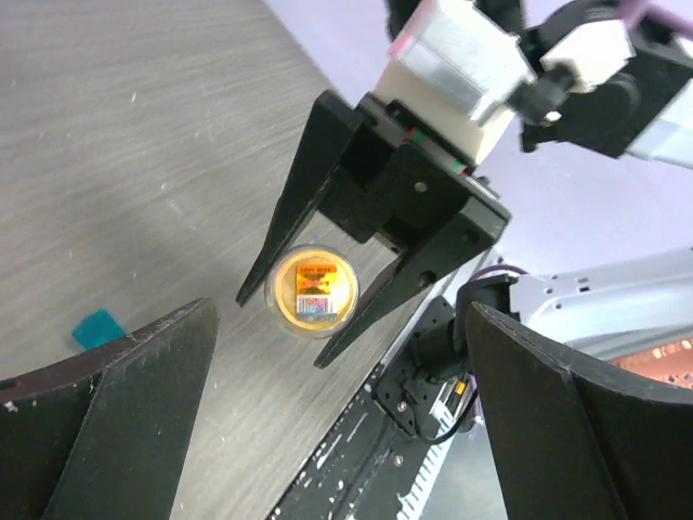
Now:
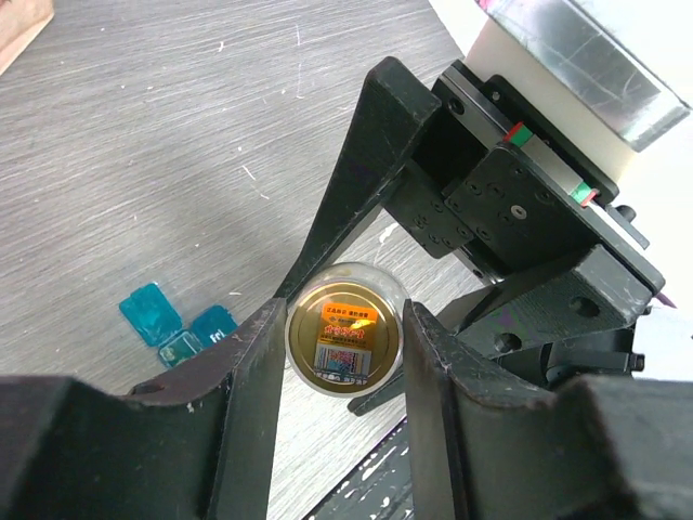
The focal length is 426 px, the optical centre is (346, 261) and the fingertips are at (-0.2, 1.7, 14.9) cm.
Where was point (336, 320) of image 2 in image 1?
[308, 276]
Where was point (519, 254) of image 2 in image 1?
[423, 216]
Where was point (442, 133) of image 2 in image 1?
[360, 142]
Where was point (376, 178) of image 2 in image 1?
[321, 174]
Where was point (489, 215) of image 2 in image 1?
[401, 193]
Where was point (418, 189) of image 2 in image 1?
[347, 186]
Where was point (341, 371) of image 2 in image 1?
[317, 312]
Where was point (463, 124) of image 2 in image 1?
[377, 132]
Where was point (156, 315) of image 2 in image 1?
[110, 338]
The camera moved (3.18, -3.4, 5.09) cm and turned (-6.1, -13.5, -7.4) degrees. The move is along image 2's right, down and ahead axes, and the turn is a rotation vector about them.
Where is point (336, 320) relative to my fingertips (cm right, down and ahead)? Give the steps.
Match in image 1: (308, 276)
Lens distortion: small
With the camera's turn undone = (308, 276) rotated by (6.1, 13.5, 7.4) degrees = (410, 232)
Shift in y = 232 - 320 = -88 px
Pixels from centre = 232 - 261 = -29 px
Depth = (focal length * move down - pixels from centre * move ahead) / shift = (426 * (-3.4) - (-29) * 5.09) / (-88) = (-1448.4 - (-147.61)) / (-88) = -1300.79 / (-88) = 14.8 cm
Right of the camera = (x - centre x) * depth / focal length = (336 - 346) * 14.8 / 426 = -0.3 cm
Down from the camera = (y - centre y) * depth / focal length = (320 - 261) * 14.8 / 426 = 2.0 cm
From the fingertips = (right, down, depth) - fingertips = (-0.3, 2.0, 14.8) - (-0.2, 1.7, 14.9) = (-0.1, 0.3, -0.1) cm
Between the fingers? yes
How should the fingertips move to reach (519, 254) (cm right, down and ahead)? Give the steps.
Match in image 1: (423, 216)
Lens distortion: small
With the camera's turn undone = (423, 216) rotated by (6.1, 13.5, 7.4) degrees = (545, 182)
Shift in y = 182 - 254 = -72 px
Pixels from centre = 182 - 261 = -79 px
Depth = (focal length * move down - pixels from centre * move ahead) / shift = (426 * (-3.4) - (-79) * 5.09) / (-72) = (-1448.4 - (-402.11)) / (-72) = -1046.29 / (-72) = 14.5 cm
Right of the camera = (x - centre x) * depth / focal length = (519 - 346) * 14.5 / 426 = 5.9 cm
Down from the camera = (y - centre y) * depth / focal length = (254 - 261) * 14.5 / 426 = -0.2 cm
From the fingertips = (right, down, depth) - fingertips = (5.9, -0.2, 14.5) - (-0.2, 1.7, 14.9) = (6.1, -1.9, -0.4) cm
Between the fingers? no
